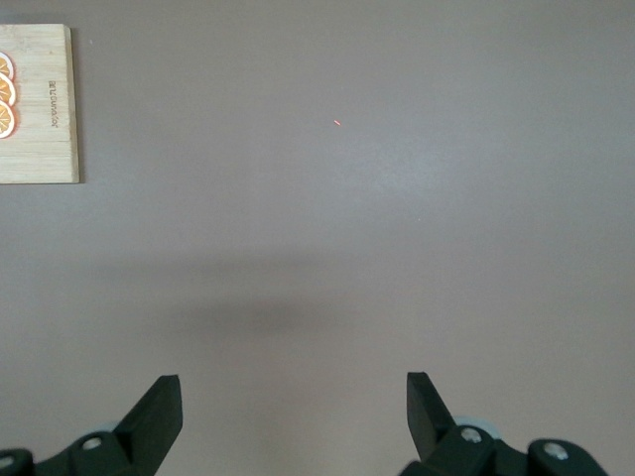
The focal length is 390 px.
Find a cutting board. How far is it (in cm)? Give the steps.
Pixel: (38, 151)
Opposite edges: (39, 25), (39, 182)
Apparent size = 182 - 25 = 157 px
True size: about 23.4 cm
Depth = focal length * true size / apparent size = 390 * 23.4 / 157 = 58.1 cm
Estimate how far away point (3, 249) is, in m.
0.625
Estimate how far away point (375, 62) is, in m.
0.572
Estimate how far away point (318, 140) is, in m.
0.587
